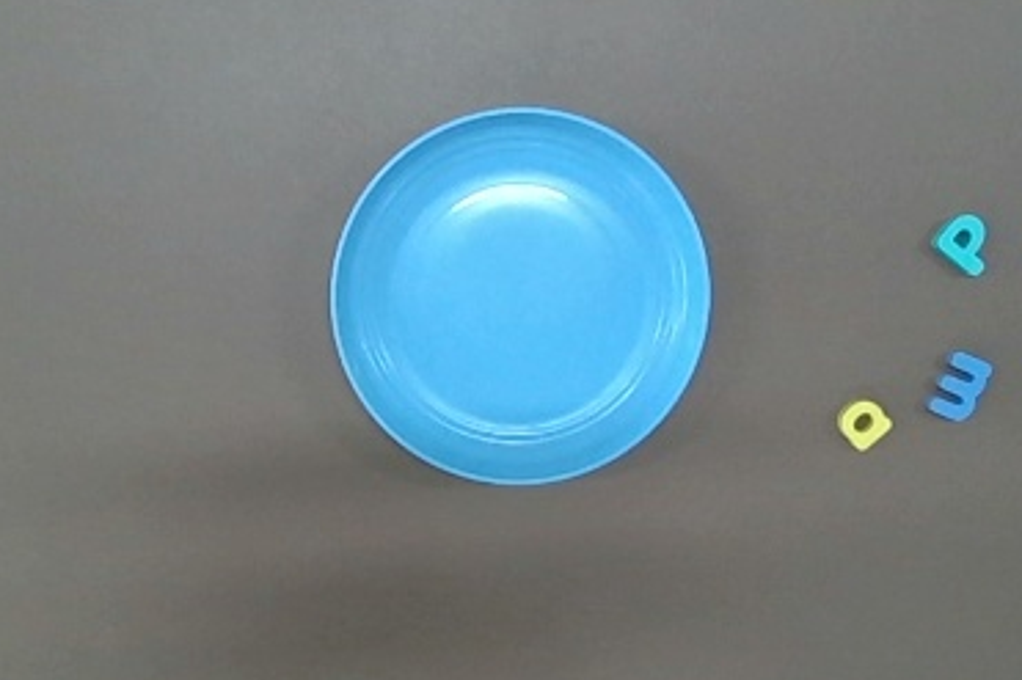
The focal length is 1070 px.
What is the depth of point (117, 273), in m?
0.573
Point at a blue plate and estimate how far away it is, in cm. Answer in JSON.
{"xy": [524, 293], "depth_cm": 57.3}
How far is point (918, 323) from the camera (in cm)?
58.9
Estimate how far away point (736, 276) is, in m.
0.582
